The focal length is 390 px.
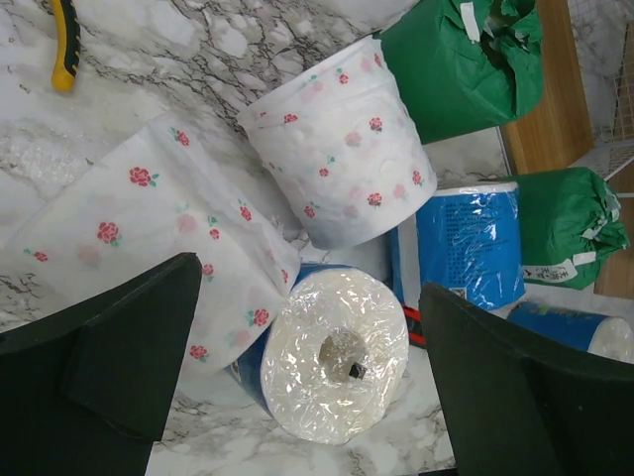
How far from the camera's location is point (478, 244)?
0.989 feet

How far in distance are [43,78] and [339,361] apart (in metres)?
0.256

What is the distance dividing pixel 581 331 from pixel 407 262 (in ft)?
0.786

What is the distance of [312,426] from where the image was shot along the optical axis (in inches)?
9.06

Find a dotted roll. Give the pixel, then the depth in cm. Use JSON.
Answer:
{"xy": [149, 238], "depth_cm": 17.8}

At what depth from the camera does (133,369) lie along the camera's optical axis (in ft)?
0.330

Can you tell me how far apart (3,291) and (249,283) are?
0.163 m

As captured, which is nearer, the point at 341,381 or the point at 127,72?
the point at 341,381

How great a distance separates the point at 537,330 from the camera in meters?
0.455

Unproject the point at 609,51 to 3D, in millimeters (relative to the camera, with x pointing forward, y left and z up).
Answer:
(593, -448, 295)

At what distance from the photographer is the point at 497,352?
0.274ft

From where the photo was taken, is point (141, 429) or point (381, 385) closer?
point (141, 429)

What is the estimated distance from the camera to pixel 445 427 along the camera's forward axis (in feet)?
1.456

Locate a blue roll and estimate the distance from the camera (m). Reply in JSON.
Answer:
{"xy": [335, 367], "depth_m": 0.238}

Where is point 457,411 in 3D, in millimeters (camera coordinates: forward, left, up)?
(108, -39, -47)

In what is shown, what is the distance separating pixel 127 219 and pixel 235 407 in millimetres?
204

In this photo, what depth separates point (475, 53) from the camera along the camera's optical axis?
0.884ft

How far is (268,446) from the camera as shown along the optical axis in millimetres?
333

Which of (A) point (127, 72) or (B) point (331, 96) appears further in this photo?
(A) point (127, 72)
